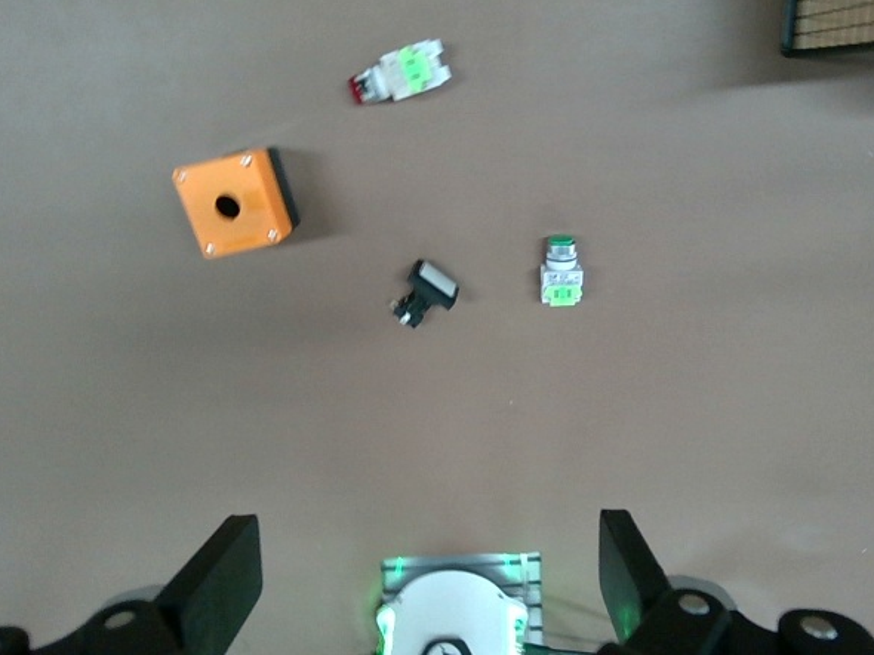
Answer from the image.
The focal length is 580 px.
Prompt: With 16 cm more along my pointing direction, would I still be short of the orange box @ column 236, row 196?
Response: yes

Prompt: Looking at the wrist feed, should the fingers be moved up or down to point at the orange box?
Response: up

Prompt: Horizontal alignment with the orange box requires moving which way, left or right?
Response: left

